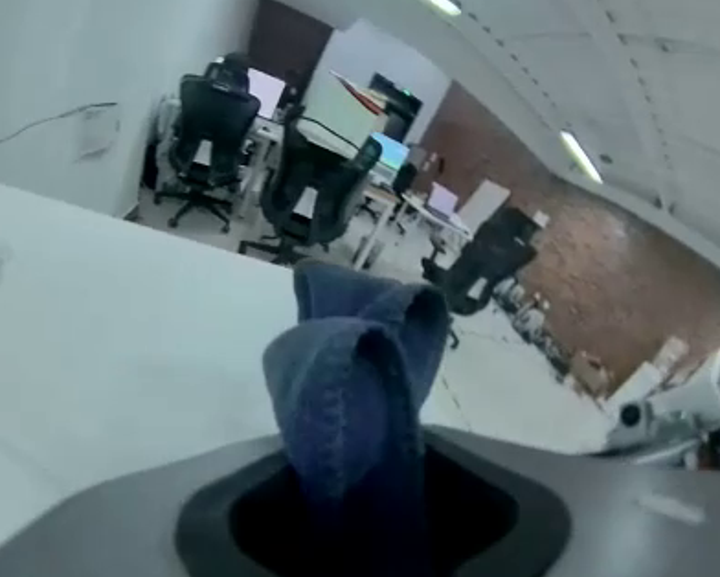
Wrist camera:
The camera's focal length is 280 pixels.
[request] Is the camera closer to pixel (289,61) than to pixel (135,436)?
[reply] No.
[request] What's the z-distance of pixel (564,377) from the camera?
[reply] 2.91 metres.
[request] Pick the nearer of pixel (597,384) and pixel (245,230).
[reply] Pixel (245,230).
[request] Find the depth of pixel (362,149).
[reply] 1.28 metres.
[request] Give me the depth of pixel (507,232).
[reply] 1.60 metres.
